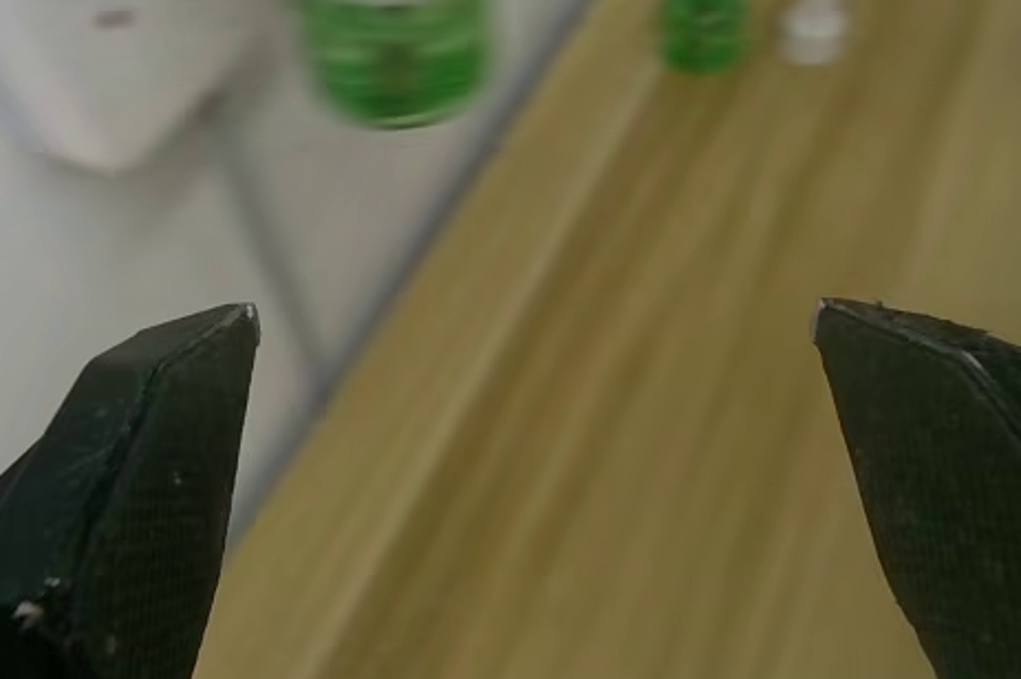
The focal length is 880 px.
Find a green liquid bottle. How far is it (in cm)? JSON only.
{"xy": [420, 82], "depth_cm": 18.8}
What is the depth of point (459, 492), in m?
0.343
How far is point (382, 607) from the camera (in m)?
0.322
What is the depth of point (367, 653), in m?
0.314
